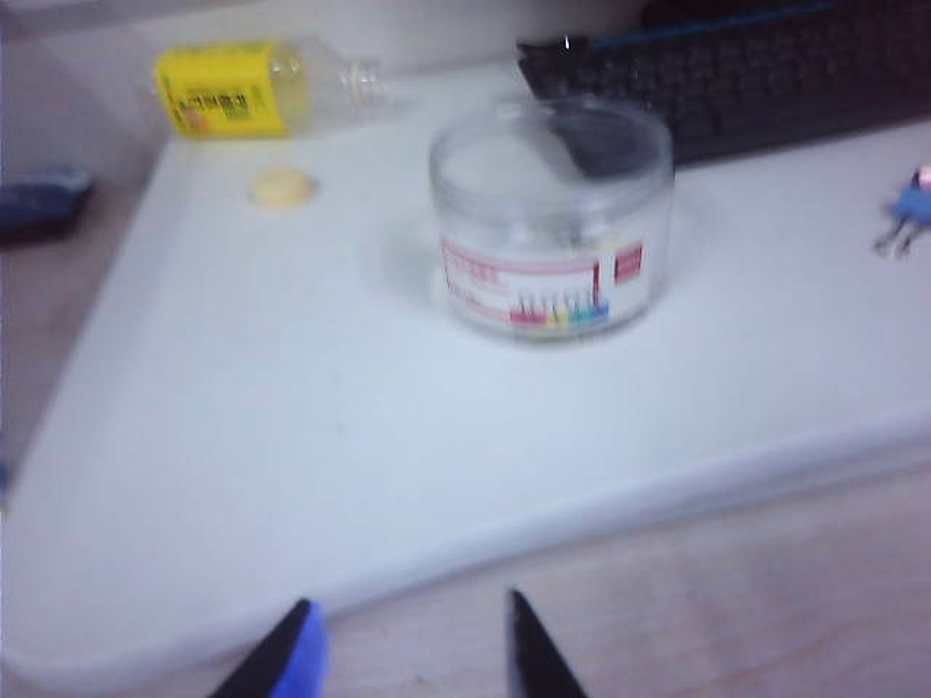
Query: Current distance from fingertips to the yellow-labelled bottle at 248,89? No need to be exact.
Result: 439mm
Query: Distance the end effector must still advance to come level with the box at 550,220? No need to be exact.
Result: 167mm
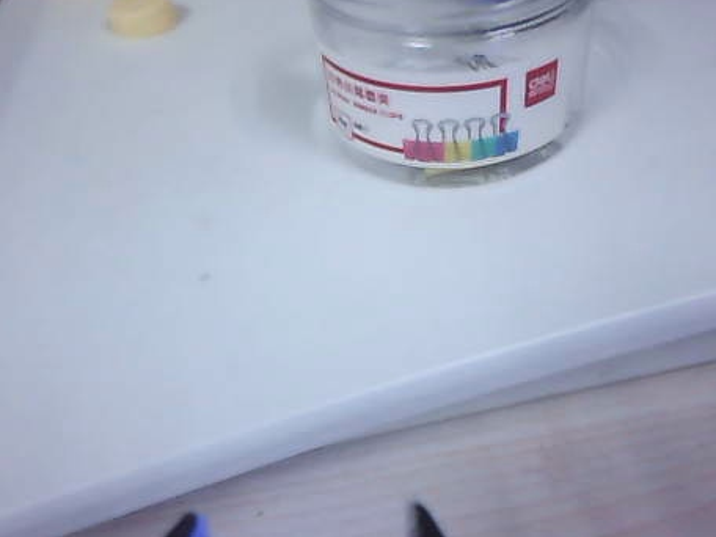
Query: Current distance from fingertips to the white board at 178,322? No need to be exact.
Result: 136mm
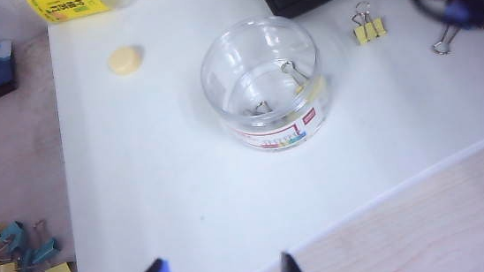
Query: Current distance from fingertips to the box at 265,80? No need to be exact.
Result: 304mm
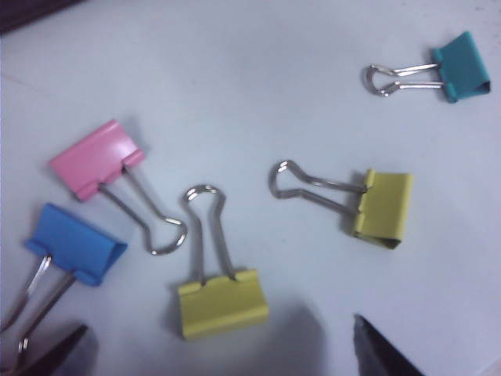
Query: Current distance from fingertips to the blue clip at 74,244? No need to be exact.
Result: 53mm
